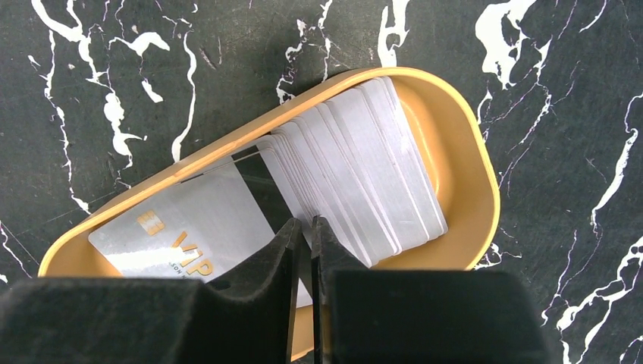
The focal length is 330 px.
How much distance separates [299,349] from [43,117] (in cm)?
15.9

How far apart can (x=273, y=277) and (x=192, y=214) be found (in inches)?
3.64

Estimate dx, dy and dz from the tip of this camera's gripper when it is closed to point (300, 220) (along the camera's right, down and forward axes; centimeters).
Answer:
(-0.2, -0.1, 0.8)

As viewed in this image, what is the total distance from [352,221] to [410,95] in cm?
6.4

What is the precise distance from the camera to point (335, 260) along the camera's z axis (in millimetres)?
92

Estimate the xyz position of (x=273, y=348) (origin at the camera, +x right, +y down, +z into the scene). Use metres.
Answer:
(-0.010, 0.034, 0.069)

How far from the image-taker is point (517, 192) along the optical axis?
18.5 centimetres

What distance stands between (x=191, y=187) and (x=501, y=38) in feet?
0.532

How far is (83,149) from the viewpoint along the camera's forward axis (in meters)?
0.153

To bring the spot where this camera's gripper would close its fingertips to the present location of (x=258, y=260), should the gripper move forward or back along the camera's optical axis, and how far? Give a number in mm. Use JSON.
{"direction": "back", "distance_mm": 56}

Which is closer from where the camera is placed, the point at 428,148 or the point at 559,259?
the point at 428,148

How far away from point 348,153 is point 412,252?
0.213ft

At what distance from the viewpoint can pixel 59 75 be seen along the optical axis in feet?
0.463

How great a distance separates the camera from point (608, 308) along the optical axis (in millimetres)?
225

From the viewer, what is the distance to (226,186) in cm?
15.2

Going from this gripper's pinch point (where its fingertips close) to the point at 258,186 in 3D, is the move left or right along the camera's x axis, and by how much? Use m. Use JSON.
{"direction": "left", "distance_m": 0.022}

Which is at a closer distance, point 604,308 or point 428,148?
point 428,148

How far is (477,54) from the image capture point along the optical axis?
0.156m

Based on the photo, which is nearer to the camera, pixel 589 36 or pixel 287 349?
pixel 287 349

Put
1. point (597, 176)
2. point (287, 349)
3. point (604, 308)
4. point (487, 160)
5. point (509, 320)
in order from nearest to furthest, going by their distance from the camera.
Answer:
1. point (509, 320)
2. point (287, 349)
3. point (487, 160)
4. point (597, 176)
5. point (604, 308)

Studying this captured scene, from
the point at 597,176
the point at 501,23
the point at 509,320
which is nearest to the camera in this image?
the point at 509,320

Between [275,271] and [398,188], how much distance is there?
86mm

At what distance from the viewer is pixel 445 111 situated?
0.432 feet

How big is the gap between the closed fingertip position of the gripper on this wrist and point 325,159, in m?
0.031

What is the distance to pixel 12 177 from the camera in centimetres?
15.4

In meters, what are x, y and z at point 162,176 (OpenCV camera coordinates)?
(-0.062, -0.004, 0.128)

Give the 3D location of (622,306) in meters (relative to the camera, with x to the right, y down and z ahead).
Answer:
(0.209, 0.084, 0.226)
